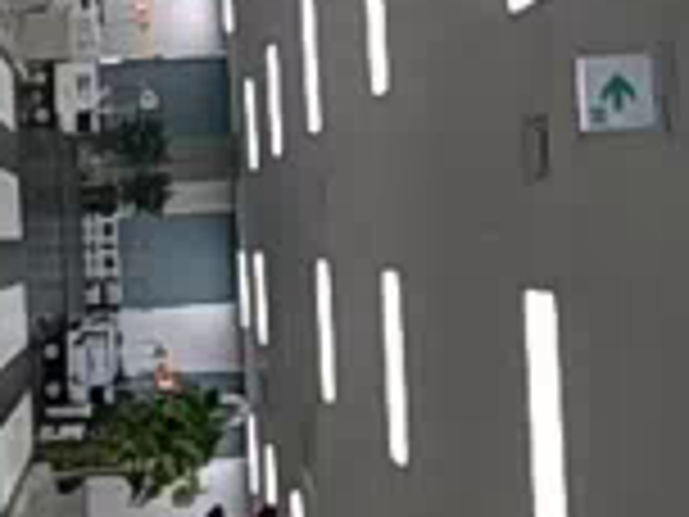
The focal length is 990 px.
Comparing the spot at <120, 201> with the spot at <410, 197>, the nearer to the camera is the spot at <410, 197>.
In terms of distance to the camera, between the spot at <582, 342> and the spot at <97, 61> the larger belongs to the spot at <97, 61>.
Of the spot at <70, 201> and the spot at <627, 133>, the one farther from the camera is the spot at <70, 201>.
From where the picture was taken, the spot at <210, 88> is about 890 cm away.
